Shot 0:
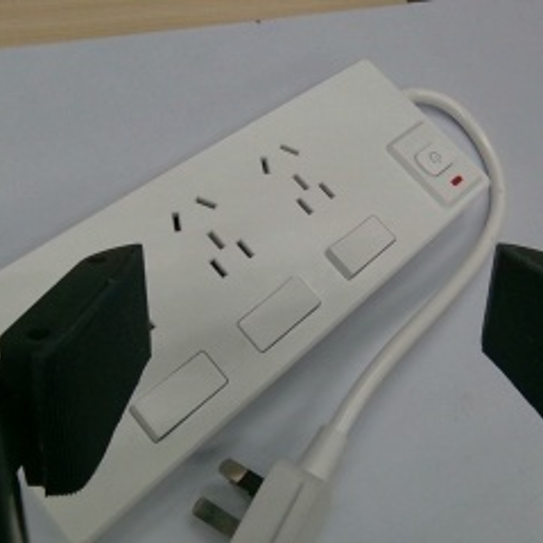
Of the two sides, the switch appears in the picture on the left.
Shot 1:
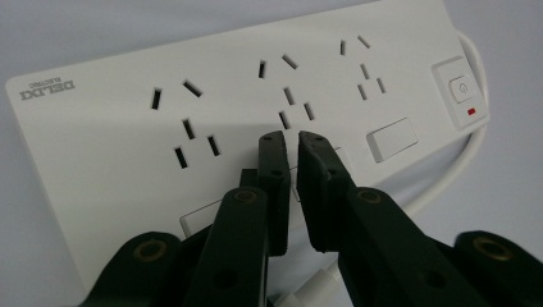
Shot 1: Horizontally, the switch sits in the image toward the right.
